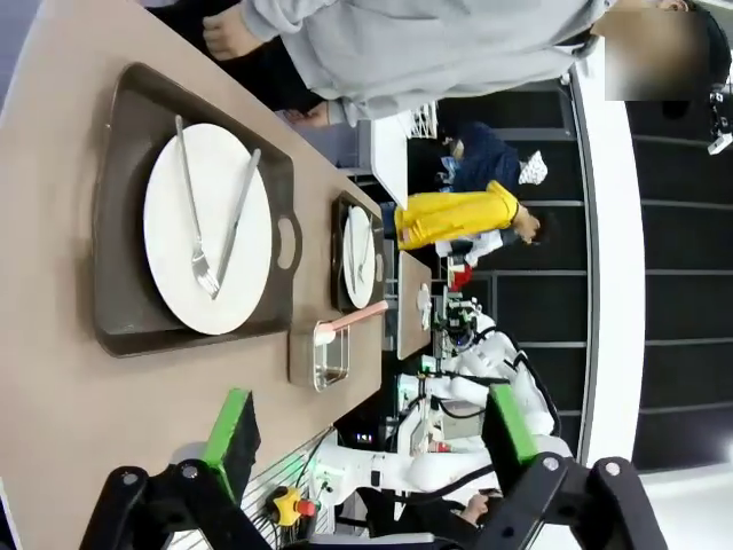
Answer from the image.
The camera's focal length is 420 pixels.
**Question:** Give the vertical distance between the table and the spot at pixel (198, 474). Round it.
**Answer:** It's 26 centimetres up.

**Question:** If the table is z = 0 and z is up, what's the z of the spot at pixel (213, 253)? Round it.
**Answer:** Its height is 0 centimetres.

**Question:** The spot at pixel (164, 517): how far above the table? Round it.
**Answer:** It's 25 centimetres up.

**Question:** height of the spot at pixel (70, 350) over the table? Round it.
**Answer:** It's 0 centimetres up.

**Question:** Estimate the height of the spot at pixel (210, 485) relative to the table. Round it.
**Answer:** It's 27 centimetres up.

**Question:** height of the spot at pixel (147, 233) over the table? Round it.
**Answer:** It's 2 centimetres up.

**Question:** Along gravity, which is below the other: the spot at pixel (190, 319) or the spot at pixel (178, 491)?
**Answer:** It's the spot at pixel (190, 319).

